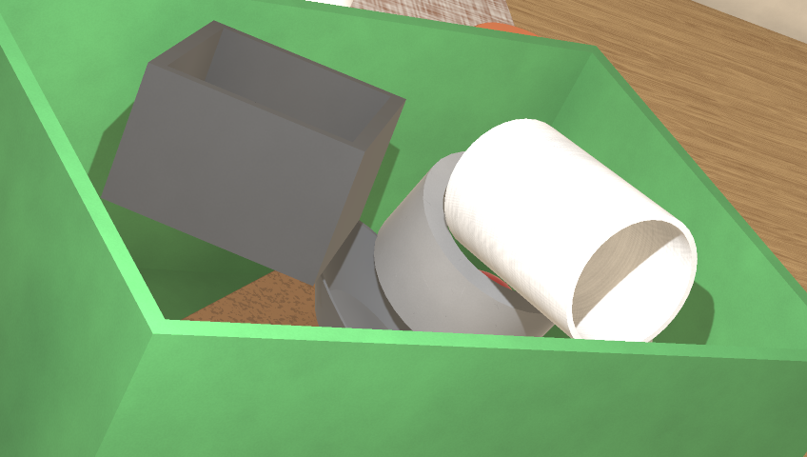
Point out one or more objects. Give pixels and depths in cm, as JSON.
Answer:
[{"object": "bin", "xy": [252, 149], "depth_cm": 88.9}]

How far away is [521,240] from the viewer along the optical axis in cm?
95.4

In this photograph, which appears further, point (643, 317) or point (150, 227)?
point (150, 227)

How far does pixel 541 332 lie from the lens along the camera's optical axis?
41.08 inches

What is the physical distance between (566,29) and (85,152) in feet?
8.538

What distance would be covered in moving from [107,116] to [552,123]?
0.267 metres

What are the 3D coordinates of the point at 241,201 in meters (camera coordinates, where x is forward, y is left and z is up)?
(0.895, 0.069, 0.012)

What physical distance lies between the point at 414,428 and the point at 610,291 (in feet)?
0.562

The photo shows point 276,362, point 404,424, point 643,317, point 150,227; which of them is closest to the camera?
point 276,362

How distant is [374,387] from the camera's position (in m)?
0.830

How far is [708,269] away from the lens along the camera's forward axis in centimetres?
105.6

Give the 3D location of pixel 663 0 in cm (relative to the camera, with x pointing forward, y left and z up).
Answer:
(388.9, -48.1, 42.1)

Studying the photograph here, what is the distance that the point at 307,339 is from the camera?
2.609 feet

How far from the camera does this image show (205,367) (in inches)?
30.68

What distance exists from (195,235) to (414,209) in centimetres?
16.0

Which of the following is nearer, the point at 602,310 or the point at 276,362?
the point at 276,362

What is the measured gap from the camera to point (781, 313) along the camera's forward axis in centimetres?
101.4

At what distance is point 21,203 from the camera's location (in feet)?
2.784
